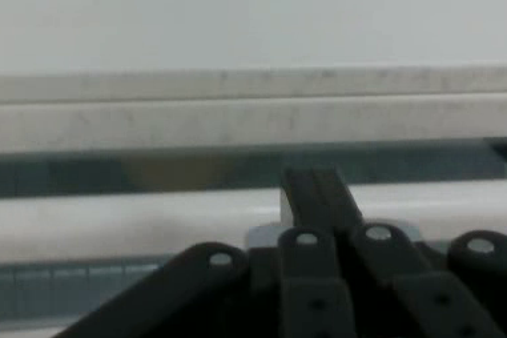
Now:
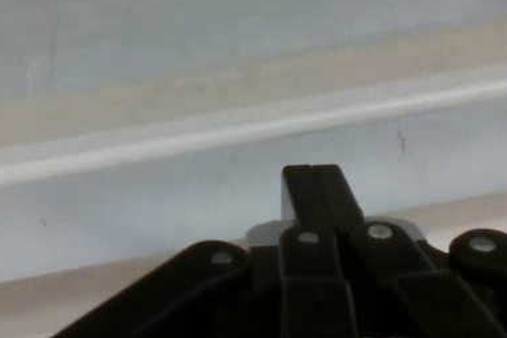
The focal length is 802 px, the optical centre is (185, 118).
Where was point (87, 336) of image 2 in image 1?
on the gripper
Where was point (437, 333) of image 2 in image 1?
on the gripper
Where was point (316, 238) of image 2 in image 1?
on the gripper
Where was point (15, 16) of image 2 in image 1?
out of view
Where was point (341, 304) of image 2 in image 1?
on the gripper
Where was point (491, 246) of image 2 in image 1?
on the gripper
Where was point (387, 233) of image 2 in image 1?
on the gripper
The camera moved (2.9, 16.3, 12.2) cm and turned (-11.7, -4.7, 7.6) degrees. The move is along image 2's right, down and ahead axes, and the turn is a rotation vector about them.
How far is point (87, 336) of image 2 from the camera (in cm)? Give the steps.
Same point in image 1: it moves with the camera, so can't triangulate
Estimated depth ≈ 12.0 cm
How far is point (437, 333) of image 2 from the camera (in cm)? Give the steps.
Same point in image 1: it moves with the camera, so can't triangulate
Estimated depth ≈ 10.9 cm
